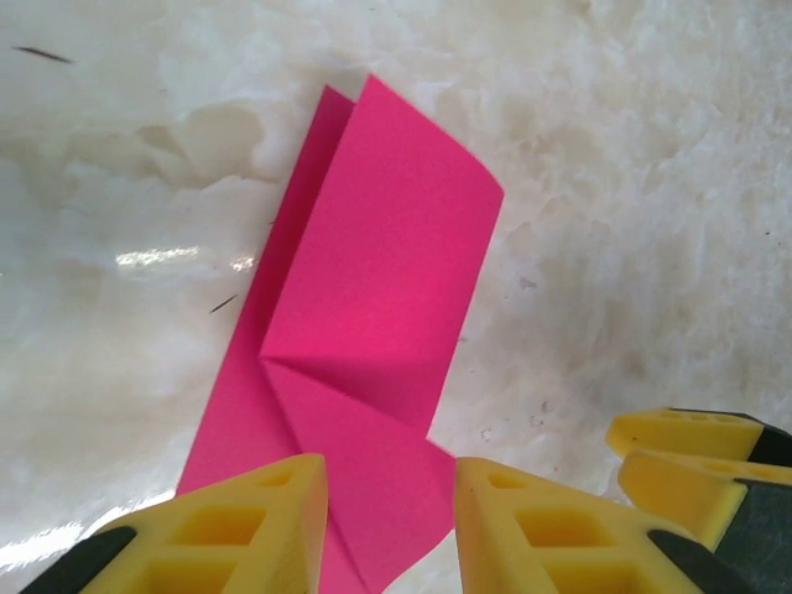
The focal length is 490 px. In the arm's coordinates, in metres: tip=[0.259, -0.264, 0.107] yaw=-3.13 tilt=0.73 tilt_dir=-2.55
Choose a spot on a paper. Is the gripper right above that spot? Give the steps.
Paper: pixel (334, 370)
Going straight down, the gripper lands at: (230, 381)
Error right in the picture: about 0.037 m
Error up in the picture: about 0.001 m
Picture right, in the arm's axes = (cos(yaw), sin(yaw)) = (cos(-3.13), sin(-3.13)) = (-1.000, -0.012)
Picture up, in the arm's axes = (-sin(yaw), cos(yaw)) = (0.012, -1.000)
Move = error right * picture right + error up * picture up = 0.037 * (-1.000, -0.012) + 0.001 * (0.012, -1.000) = (-0.037, -0.001) m
Goal = tip + move = (0.259, -0.264) + (-0.037, -0.001) = (0.222, -0.265) m
Length of the move = sqrt((-0.037)^2 + (-0.001)^2) = 0.037 m
Lined up (within 0.02 m)? 0.037 >= 0.02, so no
